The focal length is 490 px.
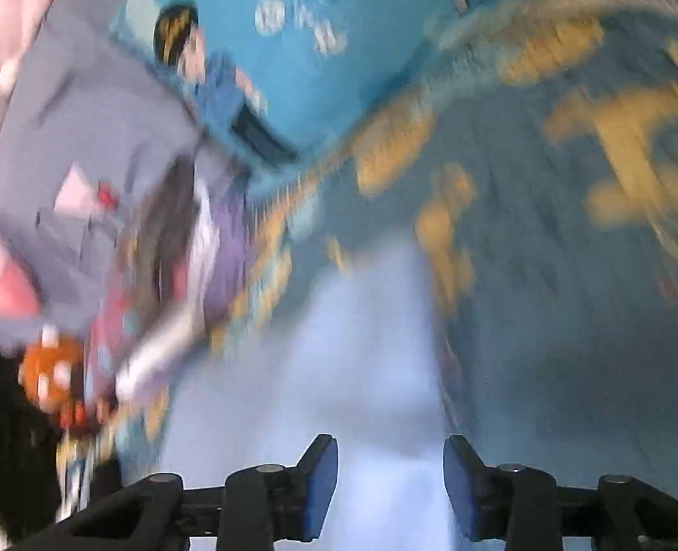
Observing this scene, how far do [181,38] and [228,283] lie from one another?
28.5 cm

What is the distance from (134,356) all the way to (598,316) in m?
0.467

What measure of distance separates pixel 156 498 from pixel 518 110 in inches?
11.55

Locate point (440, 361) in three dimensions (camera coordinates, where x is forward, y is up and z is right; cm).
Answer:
(23.1, -4.2, 5.0)

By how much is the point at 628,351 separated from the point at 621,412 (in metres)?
0.024

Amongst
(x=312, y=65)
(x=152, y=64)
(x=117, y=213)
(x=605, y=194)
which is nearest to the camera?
(x=605, y=194)

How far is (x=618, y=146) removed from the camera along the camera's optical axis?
20.3cm

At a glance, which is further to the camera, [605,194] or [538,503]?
[605,194]

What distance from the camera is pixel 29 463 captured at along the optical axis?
84.0 cm

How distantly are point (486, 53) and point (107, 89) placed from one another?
0.529 metres

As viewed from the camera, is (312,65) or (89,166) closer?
(312,65)

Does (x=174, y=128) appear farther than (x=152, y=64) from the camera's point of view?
Yes

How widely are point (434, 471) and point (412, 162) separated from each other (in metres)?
0.226

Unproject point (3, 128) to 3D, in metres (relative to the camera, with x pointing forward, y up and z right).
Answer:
(0.667, 0.272, -0.588)

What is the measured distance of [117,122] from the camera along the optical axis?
0.640 m

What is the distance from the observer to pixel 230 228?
53.8 cm

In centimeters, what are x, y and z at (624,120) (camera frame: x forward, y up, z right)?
(20.8, 8.4, 14.3)

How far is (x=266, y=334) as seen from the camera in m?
0.391

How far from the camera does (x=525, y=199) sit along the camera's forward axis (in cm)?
23.7

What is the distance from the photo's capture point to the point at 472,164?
0.290 meters

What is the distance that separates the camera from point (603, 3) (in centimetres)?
26.2

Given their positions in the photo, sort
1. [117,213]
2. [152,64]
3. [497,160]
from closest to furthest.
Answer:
[497,160], [152,64], [117,213]

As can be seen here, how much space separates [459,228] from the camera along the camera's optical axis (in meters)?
0.268
